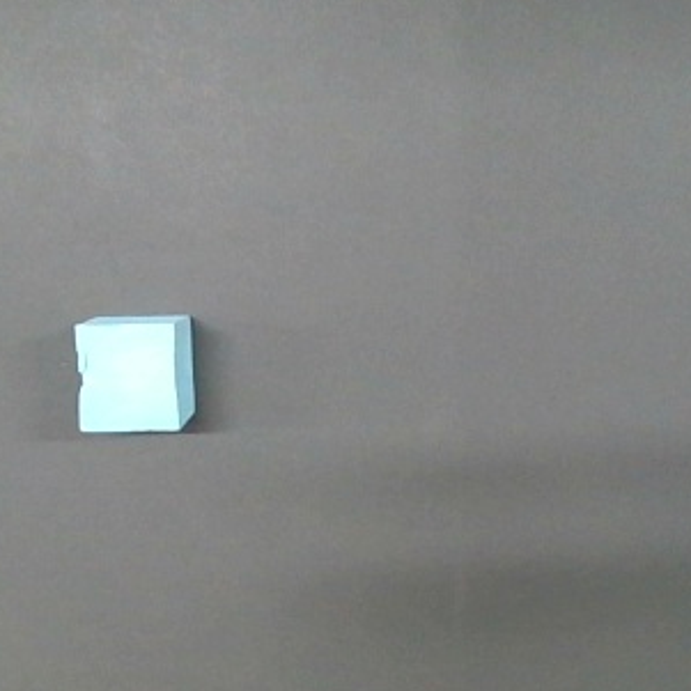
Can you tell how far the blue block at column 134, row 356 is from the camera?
50.1 cm, roughly.
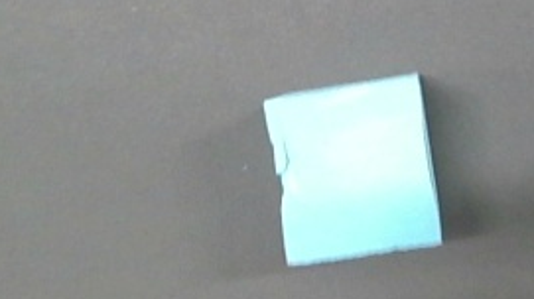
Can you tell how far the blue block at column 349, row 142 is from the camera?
27.0 cm, roughly.
